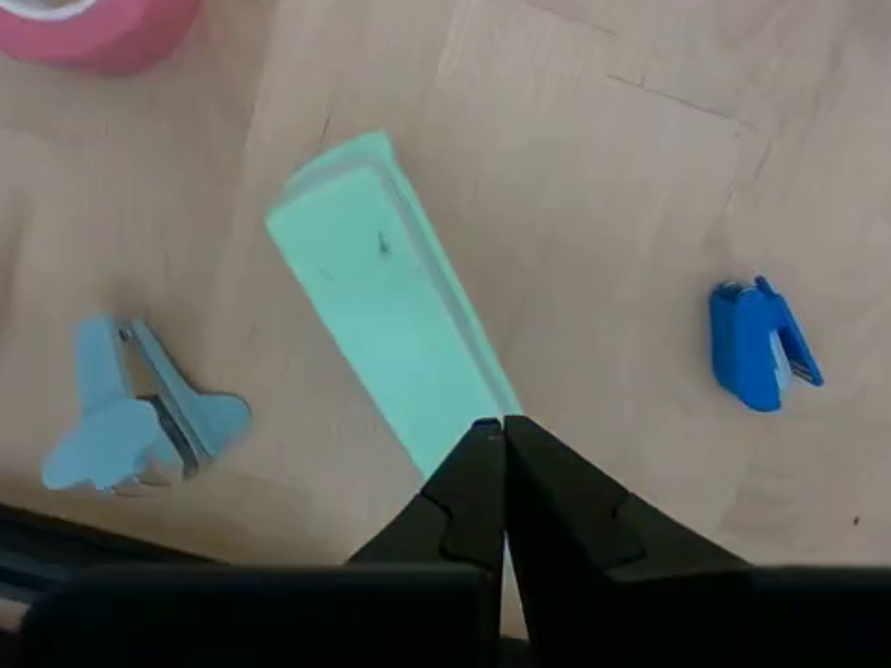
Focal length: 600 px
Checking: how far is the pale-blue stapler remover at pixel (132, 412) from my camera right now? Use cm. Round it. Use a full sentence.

Along the camera's viewing axis, the pale-blue stapler remover at pixel (132, 412) is 16 cm out.

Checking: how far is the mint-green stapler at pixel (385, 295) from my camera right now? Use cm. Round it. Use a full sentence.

Along the camera's viewing axis, the mint-green stapler at pixel (385, 295) is 14 cm out.

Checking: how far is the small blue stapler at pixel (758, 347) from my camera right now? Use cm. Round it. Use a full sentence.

Along the camera's viewing axis, the small blue stapler at pixel (758, 347) is 17 cm out.

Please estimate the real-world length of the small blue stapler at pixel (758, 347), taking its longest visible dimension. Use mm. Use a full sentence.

The physical length of the small blue stapler at pixel (758, 347) comes to roughly 40 mm.

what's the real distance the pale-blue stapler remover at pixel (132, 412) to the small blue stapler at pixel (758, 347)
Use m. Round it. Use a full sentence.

From the pale-blue stapler remover at pixel (132, 412) to the small blue stapler at pixel (758, 347) it is 0.18 m.

